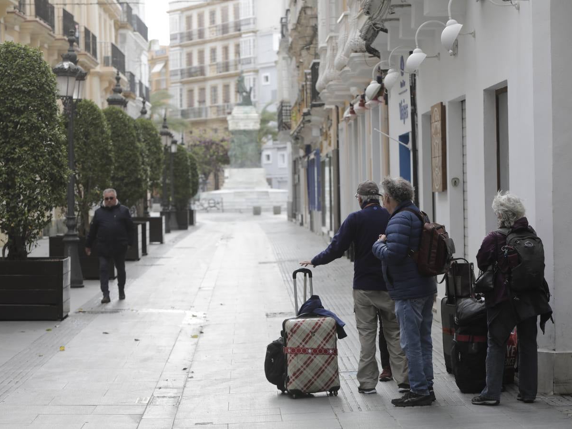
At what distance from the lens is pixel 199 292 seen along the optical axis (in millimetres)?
16422

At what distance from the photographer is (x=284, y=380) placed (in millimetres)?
8047

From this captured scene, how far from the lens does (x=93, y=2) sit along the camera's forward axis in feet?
149

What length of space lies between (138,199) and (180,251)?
288cm

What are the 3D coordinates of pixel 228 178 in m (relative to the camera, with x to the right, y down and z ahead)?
(-4.41, -2.76, 75.27)

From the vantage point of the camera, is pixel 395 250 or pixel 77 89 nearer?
pixel 395 250

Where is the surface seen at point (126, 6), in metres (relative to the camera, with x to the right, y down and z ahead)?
(-8.94, -11.66, 54.90)

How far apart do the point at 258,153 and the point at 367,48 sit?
59.2 meters

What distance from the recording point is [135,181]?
79.8 ft

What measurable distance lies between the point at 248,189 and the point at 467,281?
65.8 meters

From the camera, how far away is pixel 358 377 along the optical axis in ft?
26.6

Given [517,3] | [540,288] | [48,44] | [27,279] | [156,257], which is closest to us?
[540,288]

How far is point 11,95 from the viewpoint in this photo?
41.4 ft

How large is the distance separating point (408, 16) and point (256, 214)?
4988 cm

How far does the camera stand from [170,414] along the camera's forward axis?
757 centimetres

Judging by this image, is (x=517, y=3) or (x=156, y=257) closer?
(x=517, y=3)

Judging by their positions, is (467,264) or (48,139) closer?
(467,264)

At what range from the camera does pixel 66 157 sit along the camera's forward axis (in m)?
13.5

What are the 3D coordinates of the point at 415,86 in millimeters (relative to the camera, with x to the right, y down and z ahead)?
(1854, -1834, 14077)

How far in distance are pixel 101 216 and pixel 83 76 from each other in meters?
3.54

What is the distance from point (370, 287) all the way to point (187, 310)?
21.3 ft

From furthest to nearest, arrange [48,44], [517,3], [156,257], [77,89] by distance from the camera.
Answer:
[48,44]
[156,257]
[77,89]
[517,3]

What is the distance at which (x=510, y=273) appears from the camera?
7223 millimetres
